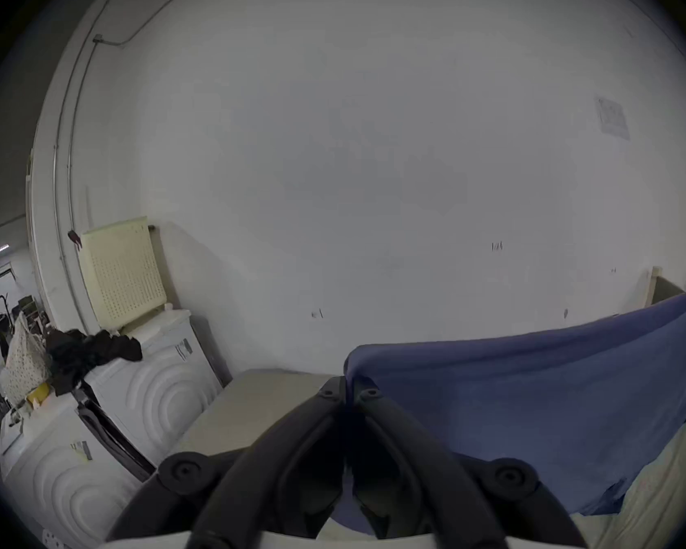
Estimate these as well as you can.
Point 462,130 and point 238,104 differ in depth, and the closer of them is point 462,130.
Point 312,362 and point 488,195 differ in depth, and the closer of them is point 488,195.
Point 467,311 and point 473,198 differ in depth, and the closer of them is point 473,198.
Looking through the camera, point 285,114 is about 0.649 m away.
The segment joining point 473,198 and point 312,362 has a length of 0.855 m.
